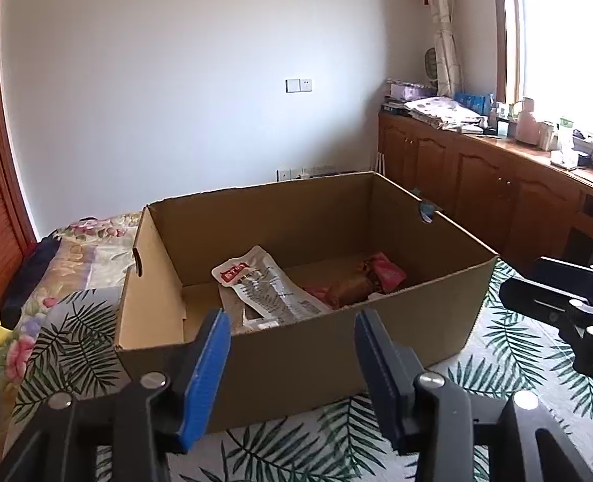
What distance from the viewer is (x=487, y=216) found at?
4.599 ft

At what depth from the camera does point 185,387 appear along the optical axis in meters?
0.075

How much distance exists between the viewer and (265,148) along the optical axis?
2.043 metres

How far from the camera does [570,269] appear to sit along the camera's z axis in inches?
6.17

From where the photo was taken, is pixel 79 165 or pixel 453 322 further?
pixel 79 165

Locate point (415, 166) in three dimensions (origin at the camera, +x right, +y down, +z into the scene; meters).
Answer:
(0.734, -0.453, 1.897)

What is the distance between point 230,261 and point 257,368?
212mm

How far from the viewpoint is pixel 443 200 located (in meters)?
1.706

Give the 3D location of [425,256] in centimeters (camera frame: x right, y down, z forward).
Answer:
(14.4, 1.7, 34.6)

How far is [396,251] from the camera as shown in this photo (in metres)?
0.402

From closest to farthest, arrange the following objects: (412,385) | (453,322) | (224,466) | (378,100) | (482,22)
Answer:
1. (412,385)
2. (224,466)
3. (453,322)
4. (482,22)
5. (378,100)

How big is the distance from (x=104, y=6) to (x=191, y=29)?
57.5cm

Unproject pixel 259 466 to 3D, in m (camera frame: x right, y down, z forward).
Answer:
(-0.028, 0.178, 0.214)

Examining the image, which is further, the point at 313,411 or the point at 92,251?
the point at 92,251

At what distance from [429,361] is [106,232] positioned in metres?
1.160

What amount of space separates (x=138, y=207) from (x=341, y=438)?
2048mm

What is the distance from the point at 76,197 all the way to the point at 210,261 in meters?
1.908

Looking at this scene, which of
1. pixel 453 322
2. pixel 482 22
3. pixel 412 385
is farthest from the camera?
pixel 482 22

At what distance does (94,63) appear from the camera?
143.7 centimetres

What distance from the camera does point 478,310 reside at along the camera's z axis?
0.274m

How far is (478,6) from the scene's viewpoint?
1.368m

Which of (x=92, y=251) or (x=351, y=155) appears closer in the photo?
(x=92, y=251)

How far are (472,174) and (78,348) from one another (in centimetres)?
166.9
